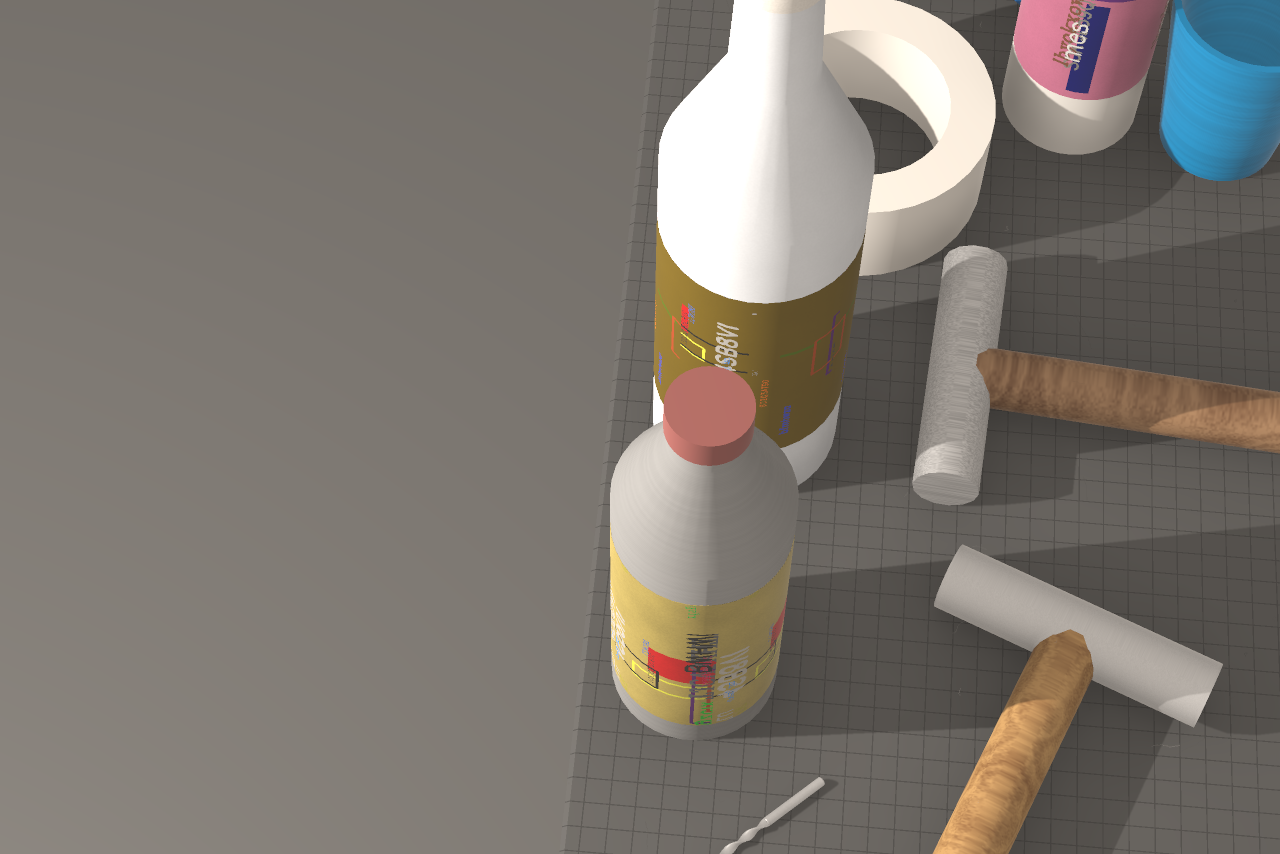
* **the bottle at [700, 560] to the hammer at [1051, 388] straight line:** 0.240 meters.
* **the surface at [275, 268] distance from the surface at [987, 125]:** 1.042 meters.
* **depth at the bottle at [700, 560]:** 0.852 meters.
* **the hammer at [1051, 388] camera distance:** 1.031 meters.
* **the surface at [40, 293] z distance from camera:** 1.999 meters.
* **depth reading for the surface at [398, 637]:** 1.855 meters.
